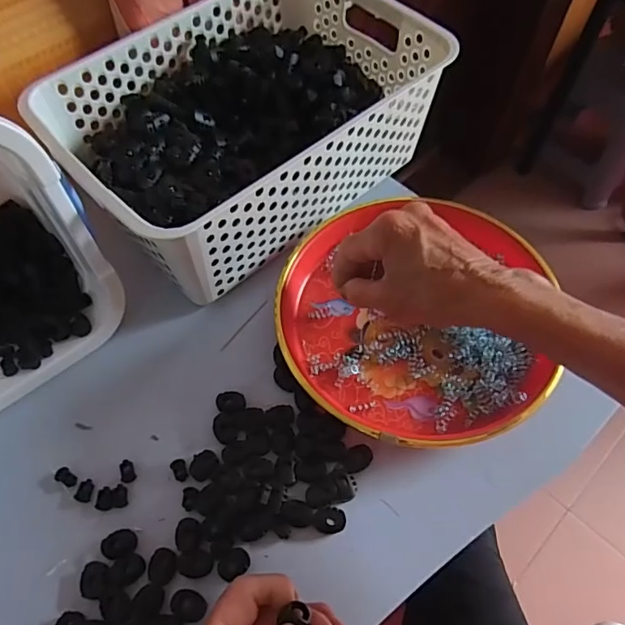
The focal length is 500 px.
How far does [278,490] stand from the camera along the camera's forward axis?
336mm

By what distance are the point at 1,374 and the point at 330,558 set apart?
28.3 centimetres

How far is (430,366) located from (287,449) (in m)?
0.13

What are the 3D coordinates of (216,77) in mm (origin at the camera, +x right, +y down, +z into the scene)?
(-86, -208, 458)

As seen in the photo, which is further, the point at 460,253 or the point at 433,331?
the point at 433,331

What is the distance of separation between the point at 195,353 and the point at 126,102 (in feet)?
0.78

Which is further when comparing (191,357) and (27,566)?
(191,357)

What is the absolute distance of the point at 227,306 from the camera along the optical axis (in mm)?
427

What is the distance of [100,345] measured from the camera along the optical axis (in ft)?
1.30

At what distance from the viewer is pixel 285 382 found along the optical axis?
0.38 meters

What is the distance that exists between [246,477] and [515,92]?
1.41m

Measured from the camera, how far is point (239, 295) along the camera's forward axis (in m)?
0.43

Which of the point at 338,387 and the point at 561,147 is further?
the point at 561,147

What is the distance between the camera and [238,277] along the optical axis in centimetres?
42.2

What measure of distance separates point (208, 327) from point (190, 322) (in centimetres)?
1.6

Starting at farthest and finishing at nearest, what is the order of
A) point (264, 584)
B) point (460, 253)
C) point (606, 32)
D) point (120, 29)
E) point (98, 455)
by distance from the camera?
point (606, 32)
point (120, 29)
point (98, 455)
point (460, 253)
point (264, 584)

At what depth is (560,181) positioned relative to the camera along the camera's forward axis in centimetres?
161.6

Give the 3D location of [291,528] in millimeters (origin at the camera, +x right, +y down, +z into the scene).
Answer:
(-14, 147, 326)

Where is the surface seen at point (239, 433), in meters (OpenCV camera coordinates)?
(-0.054, 0.090, 0.360)

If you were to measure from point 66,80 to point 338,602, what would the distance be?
0.45m

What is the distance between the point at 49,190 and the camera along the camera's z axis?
316 millimetres

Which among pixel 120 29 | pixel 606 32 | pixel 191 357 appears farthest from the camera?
pixel 606 32

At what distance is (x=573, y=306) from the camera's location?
27.6cm
